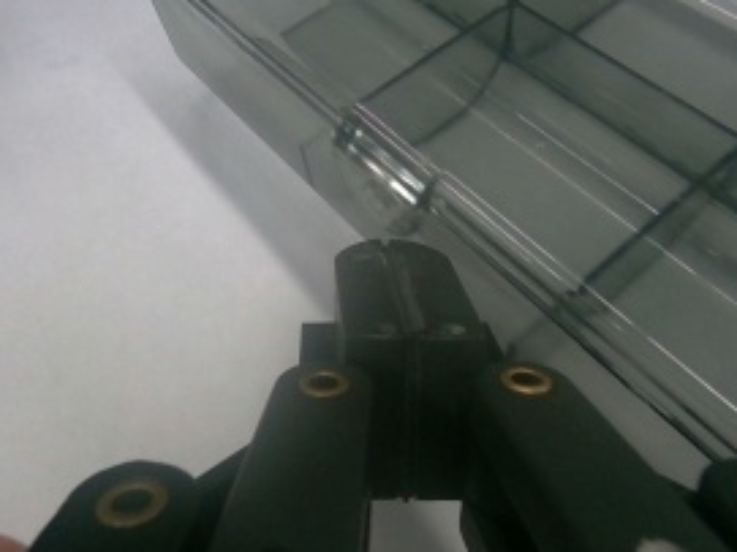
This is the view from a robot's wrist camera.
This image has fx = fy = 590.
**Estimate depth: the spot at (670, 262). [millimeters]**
130

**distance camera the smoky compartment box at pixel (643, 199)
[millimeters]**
138

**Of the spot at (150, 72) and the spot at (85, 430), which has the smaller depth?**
spot at (85, 430)

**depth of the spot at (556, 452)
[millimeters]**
59

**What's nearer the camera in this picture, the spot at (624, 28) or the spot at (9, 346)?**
spot at (9, 346)

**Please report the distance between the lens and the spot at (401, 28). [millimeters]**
172

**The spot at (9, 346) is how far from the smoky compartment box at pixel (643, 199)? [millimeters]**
151

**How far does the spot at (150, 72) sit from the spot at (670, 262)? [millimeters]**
149

